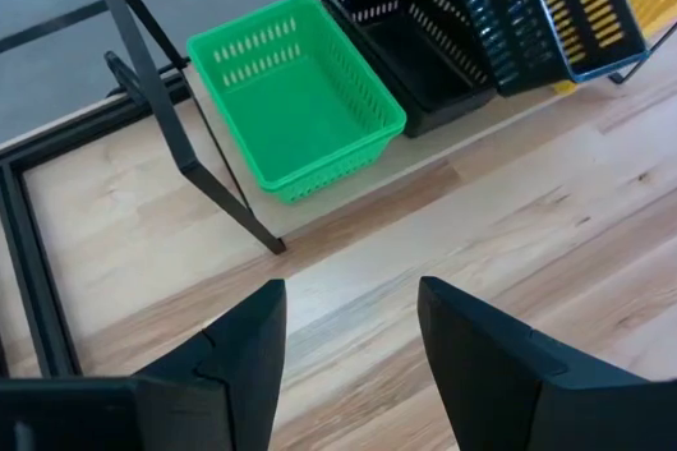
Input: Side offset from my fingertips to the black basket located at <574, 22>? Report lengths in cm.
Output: Right 17.2 cm
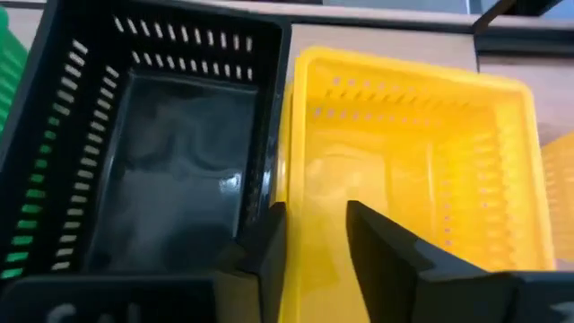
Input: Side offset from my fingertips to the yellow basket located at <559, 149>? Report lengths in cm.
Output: Right 20.8 cm
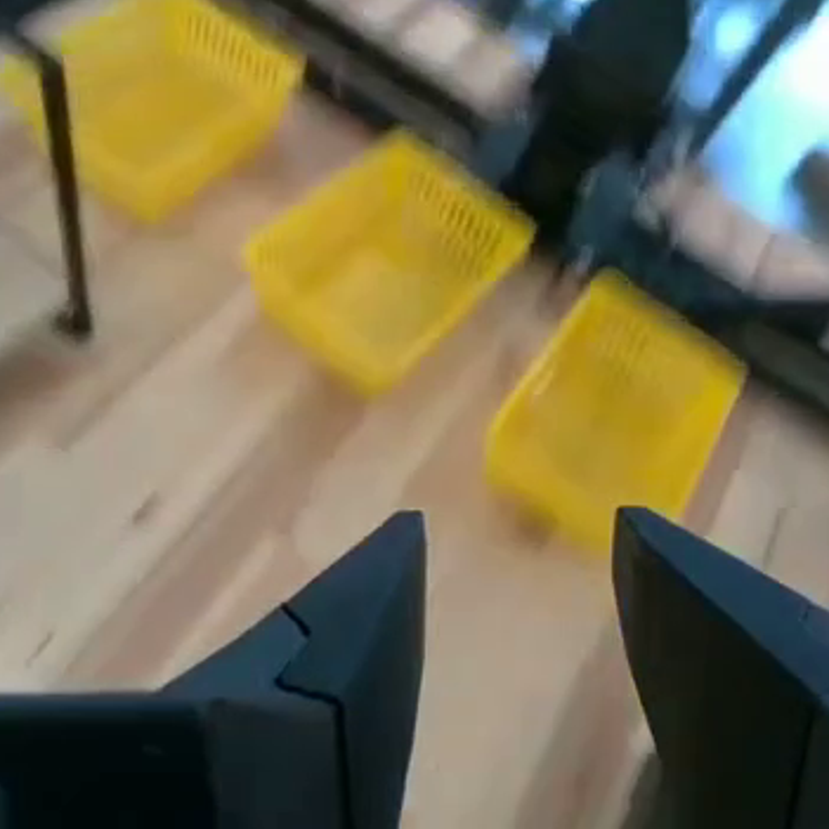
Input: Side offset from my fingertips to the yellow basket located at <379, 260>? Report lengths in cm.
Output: Left 5.7 cm
